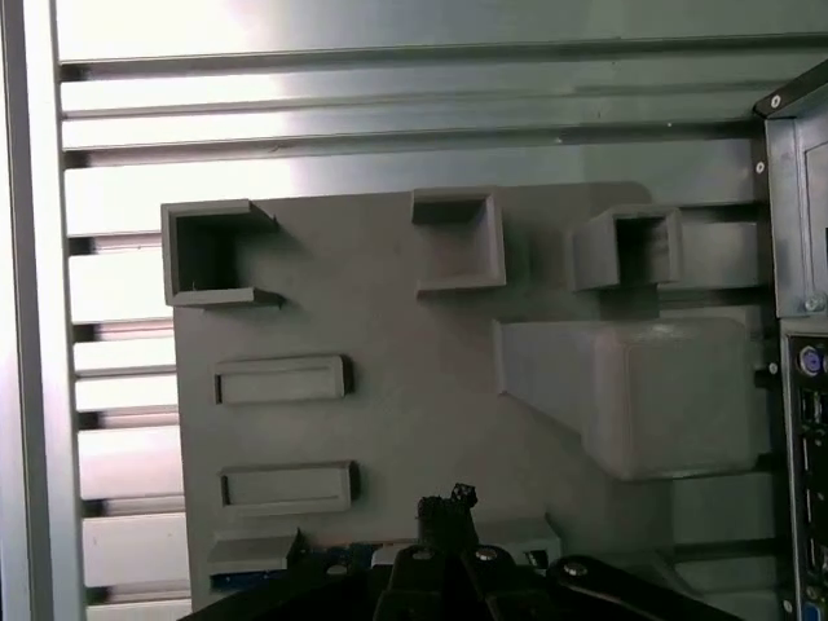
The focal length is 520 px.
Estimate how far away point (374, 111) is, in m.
0.234
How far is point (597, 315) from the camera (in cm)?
23.2
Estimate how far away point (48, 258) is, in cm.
23.1
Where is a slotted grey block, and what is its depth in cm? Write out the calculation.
Pixel: (628, 246)
Opposite edges: (566, 251), (681, 242)
Span in the image = √((681 - 566)² + (251 - 242)²) = 115 px
Real span ≈ 4.8 cm
Distance from the camera = focal length × real span / span in the image = 520 × 4.8 / 115 = 21.7 cm
